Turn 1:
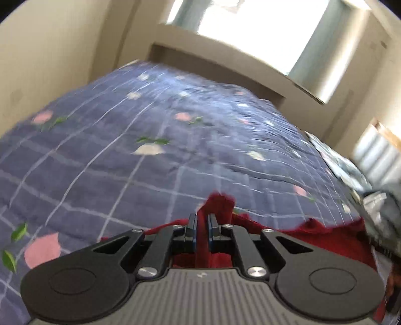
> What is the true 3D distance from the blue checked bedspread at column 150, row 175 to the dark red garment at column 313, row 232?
About 285 mm, straight-line.
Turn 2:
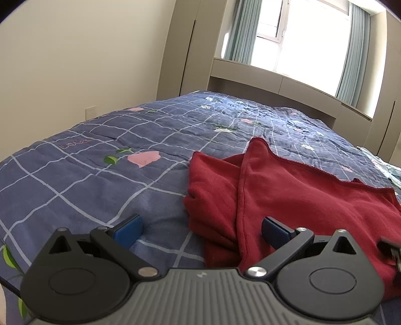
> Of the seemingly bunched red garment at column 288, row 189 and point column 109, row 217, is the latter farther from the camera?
No
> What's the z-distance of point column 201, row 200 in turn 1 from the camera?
Depth: 264 mm.
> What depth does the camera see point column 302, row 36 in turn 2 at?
The camera is 1591 mm from point column 302, row 36 in turn 2.
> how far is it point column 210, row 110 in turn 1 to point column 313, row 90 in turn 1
Around 1973 mm, point to point.
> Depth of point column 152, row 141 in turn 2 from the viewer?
Estimated at 289 mm.
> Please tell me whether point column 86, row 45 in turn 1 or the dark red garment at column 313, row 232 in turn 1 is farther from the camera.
Point column 86, row 45 in turn 1 lies farther out.
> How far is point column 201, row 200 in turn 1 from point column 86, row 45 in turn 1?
About 1675 mm.
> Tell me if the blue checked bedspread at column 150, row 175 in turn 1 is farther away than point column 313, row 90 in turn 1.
No
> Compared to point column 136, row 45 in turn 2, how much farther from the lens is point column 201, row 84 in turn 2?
The gap is 499 mm.
